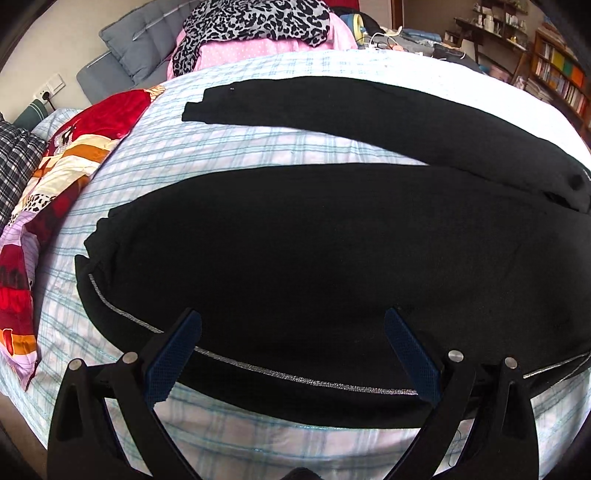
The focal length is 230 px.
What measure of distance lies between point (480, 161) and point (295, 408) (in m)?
0.274

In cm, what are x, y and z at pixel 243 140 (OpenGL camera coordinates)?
(-6.0, 12.5, -25.2)

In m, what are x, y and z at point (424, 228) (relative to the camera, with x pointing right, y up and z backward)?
(0.093, 0.011, -0.141)

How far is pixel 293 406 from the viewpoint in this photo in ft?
0.320

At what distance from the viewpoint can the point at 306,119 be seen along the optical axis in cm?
25.3

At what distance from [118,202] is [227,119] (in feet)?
0.625

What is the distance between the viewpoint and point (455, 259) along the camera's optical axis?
0.125 meters

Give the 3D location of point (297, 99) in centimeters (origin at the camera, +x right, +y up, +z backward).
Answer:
(0.7, 19.5, -26.4)

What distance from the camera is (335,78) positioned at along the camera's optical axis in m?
0.274

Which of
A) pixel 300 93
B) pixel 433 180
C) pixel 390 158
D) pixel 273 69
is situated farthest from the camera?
pixel 273 69

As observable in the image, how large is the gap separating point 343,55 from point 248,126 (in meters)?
0.301

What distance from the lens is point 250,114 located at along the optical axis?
27.5cm

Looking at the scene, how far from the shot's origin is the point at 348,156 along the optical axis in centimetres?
21.9

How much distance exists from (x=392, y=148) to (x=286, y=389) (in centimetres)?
24.1

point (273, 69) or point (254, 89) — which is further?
point (273, 69)

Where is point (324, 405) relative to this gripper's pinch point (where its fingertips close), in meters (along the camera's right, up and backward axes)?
(0.017, -0.050, 0.034)

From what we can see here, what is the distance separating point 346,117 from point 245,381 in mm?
279

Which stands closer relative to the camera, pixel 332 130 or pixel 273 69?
pixel 332 130

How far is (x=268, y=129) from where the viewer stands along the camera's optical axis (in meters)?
0.260

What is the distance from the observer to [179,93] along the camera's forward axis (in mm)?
373

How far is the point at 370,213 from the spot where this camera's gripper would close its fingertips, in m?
0.082

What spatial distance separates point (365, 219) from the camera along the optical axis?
0.152 metres

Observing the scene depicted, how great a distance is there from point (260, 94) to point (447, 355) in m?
0.358

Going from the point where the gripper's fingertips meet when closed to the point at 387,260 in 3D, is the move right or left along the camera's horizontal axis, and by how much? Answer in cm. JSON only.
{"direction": "right", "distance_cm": 6.2}

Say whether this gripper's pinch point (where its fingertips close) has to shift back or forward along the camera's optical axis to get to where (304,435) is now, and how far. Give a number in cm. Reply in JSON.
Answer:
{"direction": "back", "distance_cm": 3.4}

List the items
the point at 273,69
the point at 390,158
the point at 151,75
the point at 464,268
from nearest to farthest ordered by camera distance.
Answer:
the point at 464,268
the point at 390,158
the point at 273,69
the point at 151,75

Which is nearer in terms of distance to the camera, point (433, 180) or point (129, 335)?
point (129, 335)
